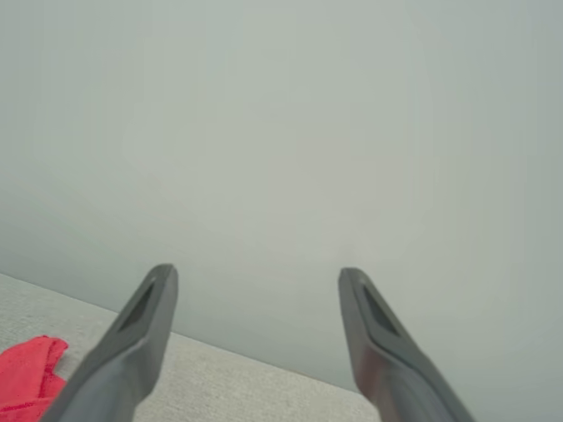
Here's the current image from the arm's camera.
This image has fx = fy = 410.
### So how far away from us is the spot at (27, 414) in this picture?
roughly 262 millimetres

### distance from camera to the spot at (51, 370)?
roughly 307 millimetres

### What's the z-distance of the spot at (460, 156) from the camera?
roughly 434 millimetres

### From where this photo was taken, how far away is the spot at (216, 81)?
roughly 471 millimetres

